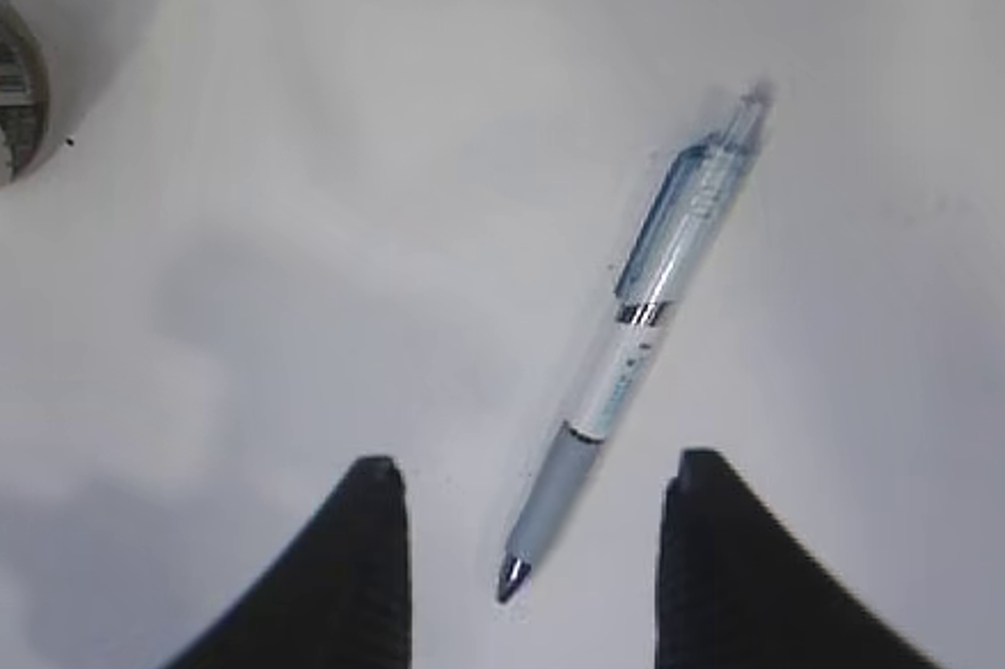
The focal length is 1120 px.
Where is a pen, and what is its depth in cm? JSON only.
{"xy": [706, 172], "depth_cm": 26.9}
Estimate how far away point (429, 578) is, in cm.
32.0
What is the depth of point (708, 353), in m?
0.284
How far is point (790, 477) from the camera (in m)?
0.283
